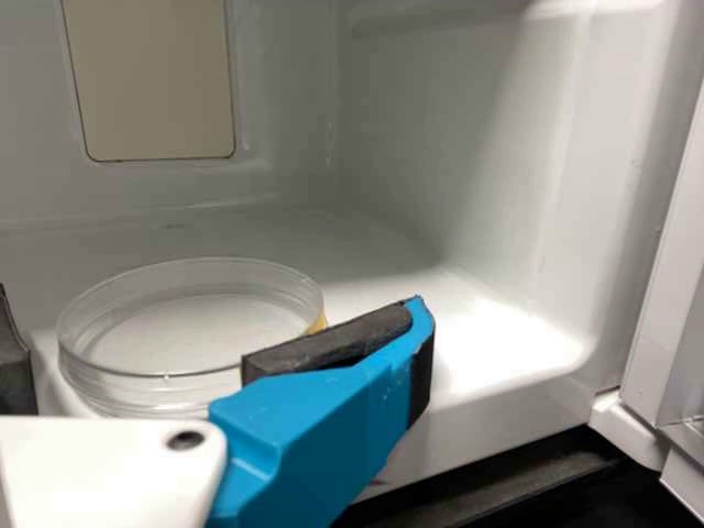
### If I'm looking through this camera, how far away is pixel (502, 375)?
approximately 19.0 cm

### What's the camera's distance to the petri dish seen at (182, 314)?
approximately 22.1 cm

### Identify whichever of pixel (251, 80) and pixel (615, 492) lies farther from the camera.
pixel (251, 80)

### How far off is pixel (476, 494) from whoever took this picture?
approximately 19.5 cm

### I want to know how far pixel (562, 389) is from the camera.
approximately 20.0 cm

### From the camera's viewpoint, is pixel (383, 266) closer in than pixel (235, 61)? (Y/N)
Y

